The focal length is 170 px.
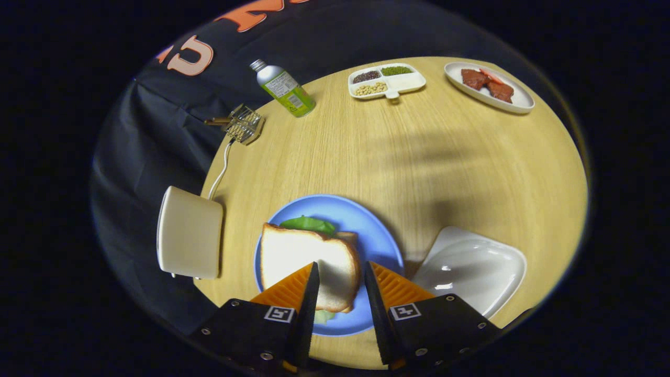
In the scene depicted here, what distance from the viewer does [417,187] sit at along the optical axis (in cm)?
19.2

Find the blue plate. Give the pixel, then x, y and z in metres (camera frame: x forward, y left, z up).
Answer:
(361, 220), at (0.189, -0.024, -0.032)

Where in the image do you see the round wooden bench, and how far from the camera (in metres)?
(419,157), 0.203 metres

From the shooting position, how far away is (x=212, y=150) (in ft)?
2.704

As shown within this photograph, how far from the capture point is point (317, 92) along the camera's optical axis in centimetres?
39.2

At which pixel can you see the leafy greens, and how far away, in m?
[309, 224], 0.200 m

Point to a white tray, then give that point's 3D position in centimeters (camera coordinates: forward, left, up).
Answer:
(473,269), at (12.0, -13.9, -8.8)

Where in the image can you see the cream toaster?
(189,238)

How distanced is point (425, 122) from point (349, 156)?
135 mm

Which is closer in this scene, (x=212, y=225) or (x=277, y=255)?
(x=277, y=255)

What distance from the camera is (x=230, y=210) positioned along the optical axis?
1.190ft

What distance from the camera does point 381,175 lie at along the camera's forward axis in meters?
0.220

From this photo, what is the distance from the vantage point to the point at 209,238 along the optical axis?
30.1cm

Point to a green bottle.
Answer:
(285, 89)

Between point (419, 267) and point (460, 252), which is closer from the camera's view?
point (460, 252)

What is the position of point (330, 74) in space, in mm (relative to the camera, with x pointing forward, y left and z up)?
(422, 32, 447)

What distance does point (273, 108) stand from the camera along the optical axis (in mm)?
483

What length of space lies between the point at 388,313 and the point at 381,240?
0.360ft

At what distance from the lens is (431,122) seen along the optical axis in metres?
0.209

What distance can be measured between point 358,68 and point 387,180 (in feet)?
1.443

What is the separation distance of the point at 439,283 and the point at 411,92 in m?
0.342

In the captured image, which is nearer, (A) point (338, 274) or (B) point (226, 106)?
(A) point (338, 274)

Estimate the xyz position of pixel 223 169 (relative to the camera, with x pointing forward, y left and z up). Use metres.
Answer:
(0.461, 0.377, 0.097)
